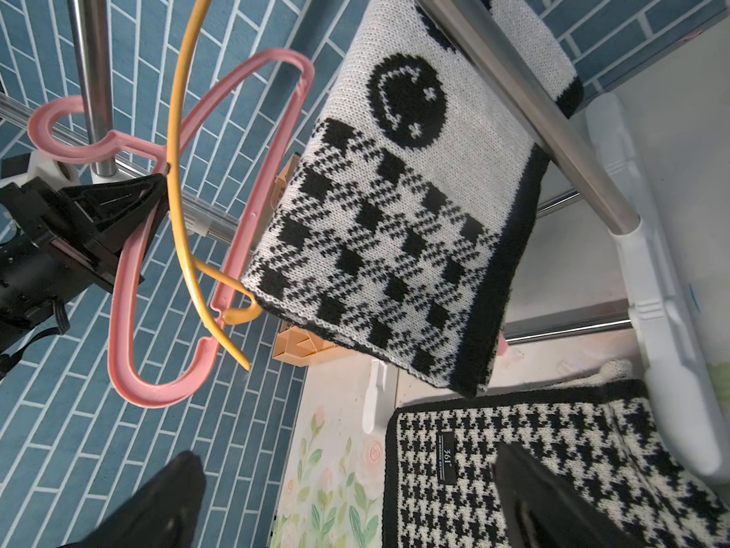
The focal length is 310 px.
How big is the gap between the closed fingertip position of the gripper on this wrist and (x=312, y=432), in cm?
66.3

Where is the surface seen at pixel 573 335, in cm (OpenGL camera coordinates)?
(22.6, -6.3, -35.5)

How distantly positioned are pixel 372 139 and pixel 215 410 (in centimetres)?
72.9

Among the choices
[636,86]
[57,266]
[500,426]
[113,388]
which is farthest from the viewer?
[113,388]

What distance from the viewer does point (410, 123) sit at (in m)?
0.264

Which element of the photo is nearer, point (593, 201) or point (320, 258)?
point (320, 258)

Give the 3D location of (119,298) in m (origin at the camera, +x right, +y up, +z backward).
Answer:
(-0.206, -0.019, -0.239)

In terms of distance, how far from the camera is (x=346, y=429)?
59.6 centimetres

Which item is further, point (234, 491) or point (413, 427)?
point (234, 491)

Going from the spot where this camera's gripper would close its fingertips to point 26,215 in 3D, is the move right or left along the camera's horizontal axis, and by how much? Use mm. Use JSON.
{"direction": "left", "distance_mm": 245}

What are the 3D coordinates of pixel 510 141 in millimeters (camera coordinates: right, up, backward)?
(130, 112, -294)

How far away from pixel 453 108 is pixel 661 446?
28.8 centimetres

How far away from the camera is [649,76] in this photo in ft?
1.422

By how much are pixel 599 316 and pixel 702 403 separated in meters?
0.112

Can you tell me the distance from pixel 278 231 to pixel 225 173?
23.38 inches

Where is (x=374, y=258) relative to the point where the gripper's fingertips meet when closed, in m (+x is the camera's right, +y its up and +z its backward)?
(0.015, 0.064, -0.167)

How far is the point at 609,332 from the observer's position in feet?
1.111

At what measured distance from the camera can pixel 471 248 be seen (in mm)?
290

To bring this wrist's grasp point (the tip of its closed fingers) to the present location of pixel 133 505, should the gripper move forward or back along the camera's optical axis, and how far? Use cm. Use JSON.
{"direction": "back", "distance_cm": 3.0}

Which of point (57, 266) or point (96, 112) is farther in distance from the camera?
point (96, 112)

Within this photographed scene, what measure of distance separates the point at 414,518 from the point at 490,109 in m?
0.439

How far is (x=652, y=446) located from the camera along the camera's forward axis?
24.1 centimetres

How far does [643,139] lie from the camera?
0.402 metres

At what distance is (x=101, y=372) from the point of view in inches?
23.46

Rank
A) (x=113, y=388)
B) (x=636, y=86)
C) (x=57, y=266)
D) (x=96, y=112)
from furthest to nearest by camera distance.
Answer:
1. (x=113, y=388)
2. (x=636, y=86)
3. (x=96, y=112)
4. (x=57, y=266)

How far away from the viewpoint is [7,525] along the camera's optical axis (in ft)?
1.527

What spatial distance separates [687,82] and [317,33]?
46.9cm
